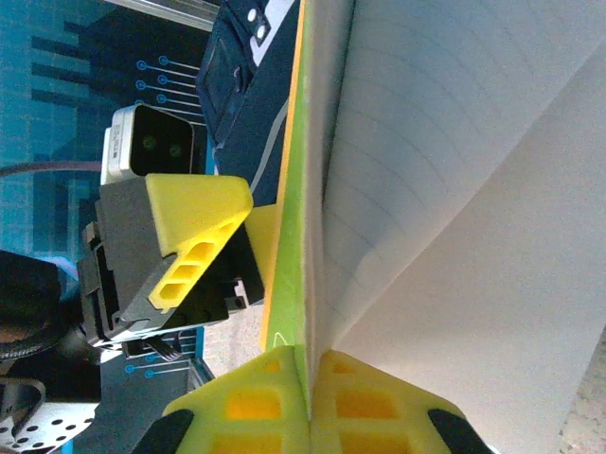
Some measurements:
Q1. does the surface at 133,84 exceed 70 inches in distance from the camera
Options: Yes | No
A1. No

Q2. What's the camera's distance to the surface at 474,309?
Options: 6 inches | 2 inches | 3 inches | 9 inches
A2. 9 inches

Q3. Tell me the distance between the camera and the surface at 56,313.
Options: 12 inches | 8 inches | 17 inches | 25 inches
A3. 8 inches

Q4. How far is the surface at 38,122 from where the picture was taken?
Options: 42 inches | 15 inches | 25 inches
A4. 25 inches

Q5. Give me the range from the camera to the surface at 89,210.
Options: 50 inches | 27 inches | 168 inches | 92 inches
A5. 27 inches

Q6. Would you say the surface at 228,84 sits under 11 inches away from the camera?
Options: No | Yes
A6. No

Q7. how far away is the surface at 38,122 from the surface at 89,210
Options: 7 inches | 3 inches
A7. 7 inches

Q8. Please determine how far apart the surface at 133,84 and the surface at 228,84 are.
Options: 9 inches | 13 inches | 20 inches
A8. 13 inches

